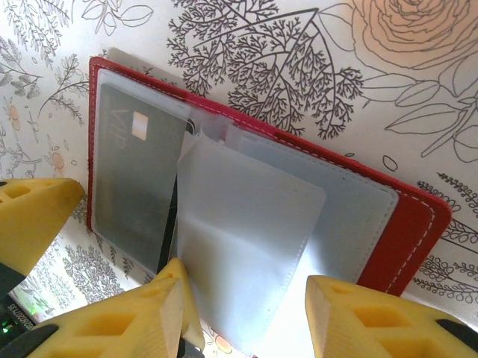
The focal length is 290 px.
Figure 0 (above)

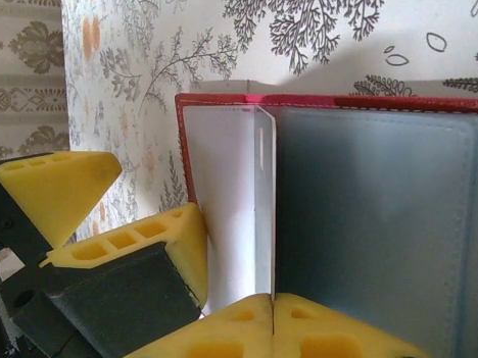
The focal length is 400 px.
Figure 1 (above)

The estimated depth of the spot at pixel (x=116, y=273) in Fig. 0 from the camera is 18.8 cm.
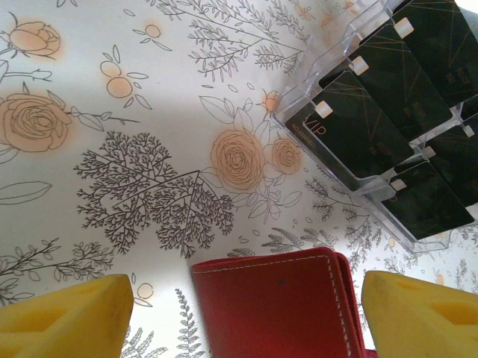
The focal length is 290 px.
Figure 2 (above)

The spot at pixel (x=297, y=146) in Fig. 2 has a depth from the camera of 21.5 cm.
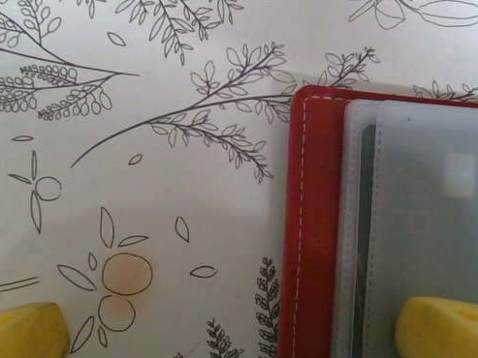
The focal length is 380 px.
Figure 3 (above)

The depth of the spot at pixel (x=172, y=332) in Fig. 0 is 8.1 cm.
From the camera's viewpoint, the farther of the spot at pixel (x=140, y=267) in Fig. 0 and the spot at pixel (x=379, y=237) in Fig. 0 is the spot at pixel (x=140, y=267) in Fig. 0.
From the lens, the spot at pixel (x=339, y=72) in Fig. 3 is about 10.5 cm away.
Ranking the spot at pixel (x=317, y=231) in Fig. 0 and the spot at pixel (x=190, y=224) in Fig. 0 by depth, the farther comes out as the spot at pixel (x=190, y=224) in Fig. 0.
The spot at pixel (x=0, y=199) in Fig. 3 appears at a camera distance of 9.7 cm.
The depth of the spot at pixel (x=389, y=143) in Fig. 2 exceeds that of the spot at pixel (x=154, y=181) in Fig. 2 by 5.7 cm.
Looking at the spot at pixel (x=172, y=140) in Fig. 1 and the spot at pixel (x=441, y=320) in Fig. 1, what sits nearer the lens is the spot at pixel (x=441, y=320) in Fig. 1.
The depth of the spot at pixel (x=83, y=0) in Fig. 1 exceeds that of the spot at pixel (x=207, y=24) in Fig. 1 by 21.0 cm.
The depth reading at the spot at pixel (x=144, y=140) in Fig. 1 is 25.8 cm.
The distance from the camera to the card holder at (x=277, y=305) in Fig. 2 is 12.0 cm.
